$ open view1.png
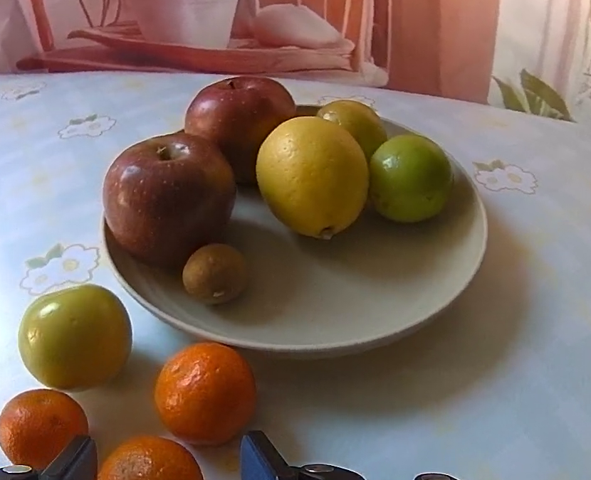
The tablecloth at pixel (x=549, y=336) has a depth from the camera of 9.5 inches.
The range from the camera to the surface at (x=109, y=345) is 7.9 inches.
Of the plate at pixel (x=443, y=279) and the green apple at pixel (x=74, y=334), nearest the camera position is the green apple.
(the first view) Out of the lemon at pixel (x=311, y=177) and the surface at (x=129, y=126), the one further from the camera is the surface at (x=129, y=126).
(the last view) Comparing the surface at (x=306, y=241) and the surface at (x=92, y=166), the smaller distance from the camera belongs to the surface at (x=306, y=241).
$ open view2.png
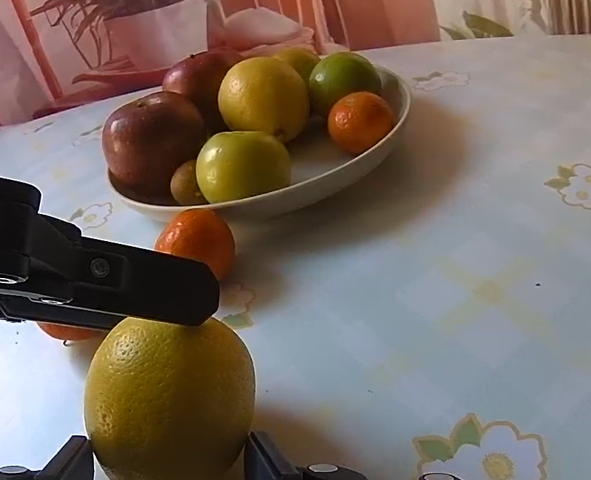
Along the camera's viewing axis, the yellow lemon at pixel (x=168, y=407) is 4.7 inches out.
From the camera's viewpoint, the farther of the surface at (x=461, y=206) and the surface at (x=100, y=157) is the surface at (x=100, y=157).
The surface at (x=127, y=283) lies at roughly 5.4 inches from the camera.
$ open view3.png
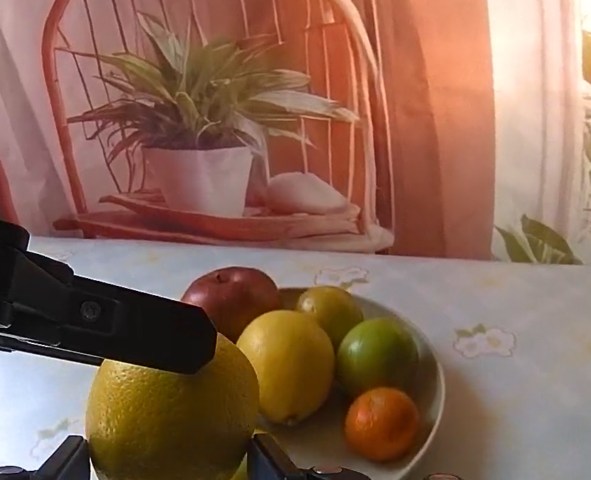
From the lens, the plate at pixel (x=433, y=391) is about 11.0 inches away.
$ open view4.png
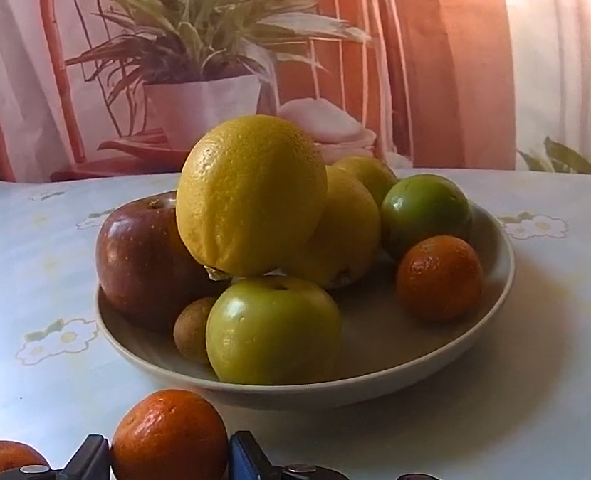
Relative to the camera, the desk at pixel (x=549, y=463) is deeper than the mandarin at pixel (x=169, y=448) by 1.4 inches.
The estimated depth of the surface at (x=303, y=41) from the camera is 20.2 inches.
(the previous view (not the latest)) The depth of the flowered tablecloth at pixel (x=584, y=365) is 12.4 inches.
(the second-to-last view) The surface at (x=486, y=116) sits 19.8 inches from the camera.
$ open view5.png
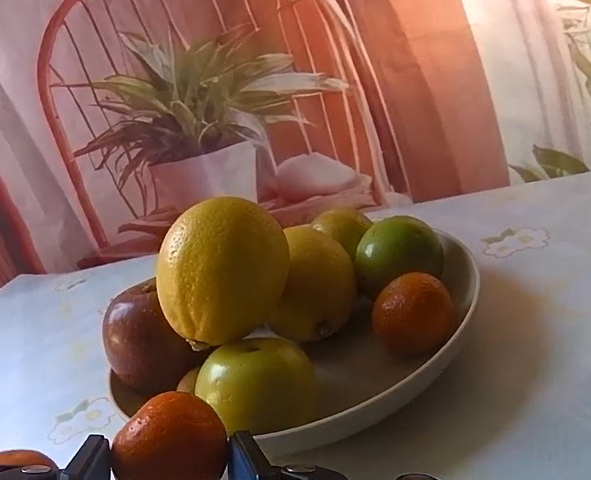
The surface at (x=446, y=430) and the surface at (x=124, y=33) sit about 21.2 inches from each other.
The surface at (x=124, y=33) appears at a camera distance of 22.0 inches.
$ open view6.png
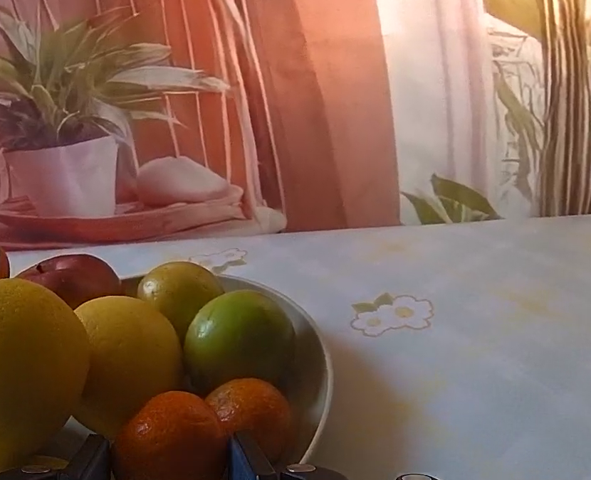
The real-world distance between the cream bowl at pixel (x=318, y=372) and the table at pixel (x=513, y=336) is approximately 4.5 inches.
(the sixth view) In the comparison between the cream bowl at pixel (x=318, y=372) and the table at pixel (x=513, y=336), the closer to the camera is the cream bowl.
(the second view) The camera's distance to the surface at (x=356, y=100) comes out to 11.9 inches.
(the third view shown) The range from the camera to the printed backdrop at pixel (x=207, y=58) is 21.4 inches.
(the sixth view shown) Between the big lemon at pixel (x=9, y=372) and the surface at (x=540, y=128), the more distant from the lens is the surface at (x=540, y=128).
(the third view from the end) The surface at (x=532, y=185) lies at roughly 14.6 inches from the camera.
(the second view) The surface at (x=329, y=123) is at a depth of 12.2 inches.
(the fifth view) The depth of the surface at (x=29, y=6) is 22.3 inches.
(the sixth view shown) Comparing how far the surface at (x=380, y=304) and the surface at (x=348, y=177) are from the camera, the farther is the surface at (x=348, y=177).
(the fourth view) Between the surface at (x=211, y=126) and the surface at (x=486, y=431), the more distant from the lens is the surface at (x=211, y=126).
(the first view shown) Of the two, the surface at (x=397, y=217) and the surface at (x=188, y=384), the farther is the surface at (x=397, y=217).
